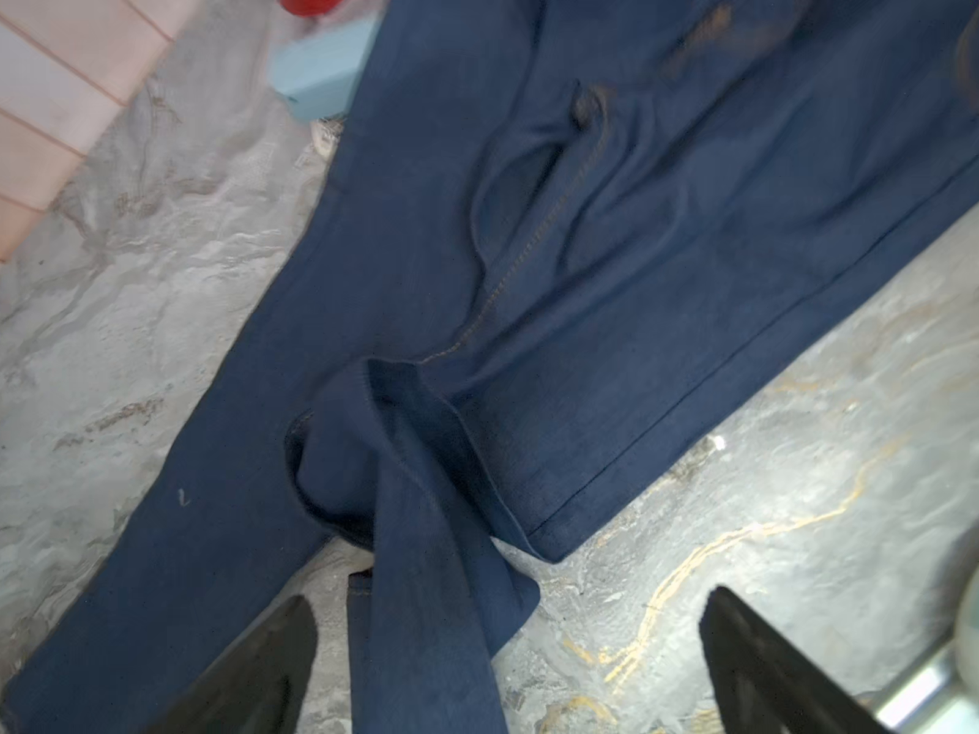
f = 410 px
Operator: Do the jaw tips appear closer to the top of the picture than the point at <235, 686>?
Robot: yes
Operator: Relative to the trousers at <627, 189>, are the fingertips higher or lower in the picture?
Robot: lower
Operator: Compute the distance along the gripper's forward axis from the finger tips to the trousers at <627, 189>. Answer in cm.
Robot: 21.9
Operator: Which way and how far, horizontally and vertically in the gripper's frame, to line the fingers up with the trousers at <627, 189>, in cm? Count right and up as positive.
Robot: [7.5, 6.9]
